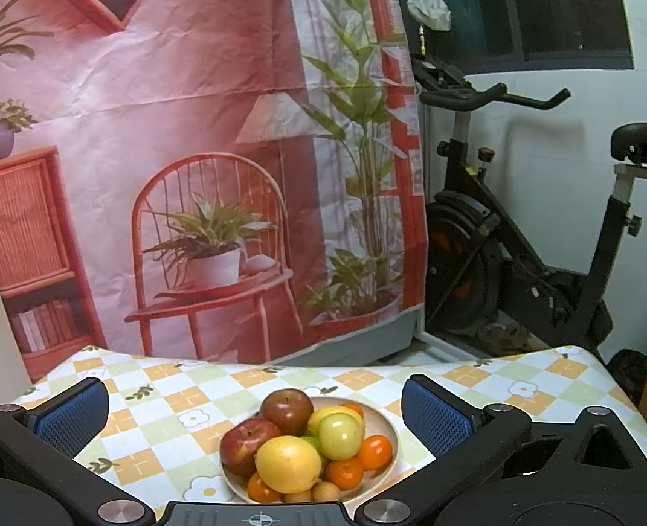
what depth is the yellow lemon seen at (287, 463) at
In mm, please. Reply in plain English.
Roughly 371 mm.
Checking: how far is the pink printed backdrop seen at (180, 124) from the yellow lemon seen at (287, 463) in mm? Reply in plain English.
I get 834 mm.
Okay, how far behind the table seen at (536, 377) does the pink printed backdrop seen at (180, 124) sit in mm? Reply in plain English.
397 mm farther.
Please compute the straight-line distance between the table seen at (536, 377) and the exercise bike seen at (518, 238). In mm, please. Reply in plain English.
The distance is about 775 mm.
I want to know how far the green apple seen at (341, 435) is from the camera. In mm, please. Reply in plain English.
Maybe 402 mm.
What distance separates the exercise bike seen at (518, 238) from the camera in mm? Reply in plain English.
That's 1259 mm.
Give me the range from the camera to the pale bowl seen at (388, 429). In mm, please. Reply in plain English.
Somewhere near 482 mm.
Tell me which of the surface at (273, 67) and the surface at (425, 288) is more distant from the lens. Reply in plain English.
The more distant is the surface at (425, 288).
